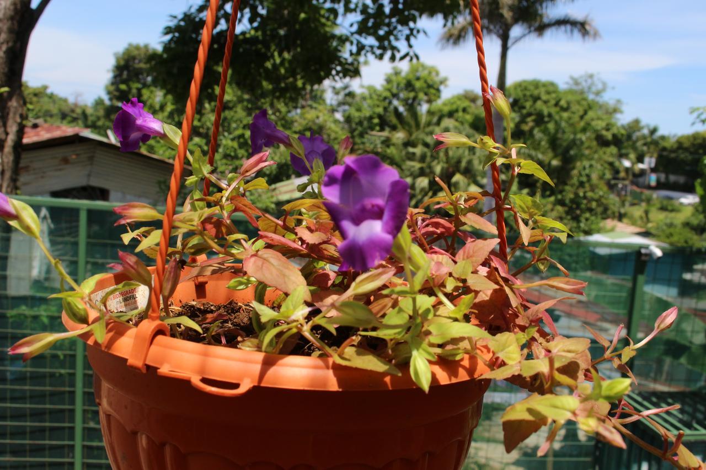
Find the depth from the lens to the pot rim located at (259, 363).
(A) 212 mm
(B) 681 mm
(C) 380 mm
C

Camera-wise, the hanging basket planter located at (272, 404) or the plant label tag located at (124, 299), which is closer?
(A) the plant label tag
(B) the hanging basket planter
B

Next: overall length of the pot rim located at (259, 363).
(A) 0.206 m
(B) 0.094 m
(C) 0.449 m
A

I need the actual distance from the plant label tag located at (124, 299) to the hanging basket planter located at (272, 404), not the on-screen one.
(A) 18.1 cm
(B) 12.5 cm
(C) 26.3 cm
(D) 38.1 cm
A

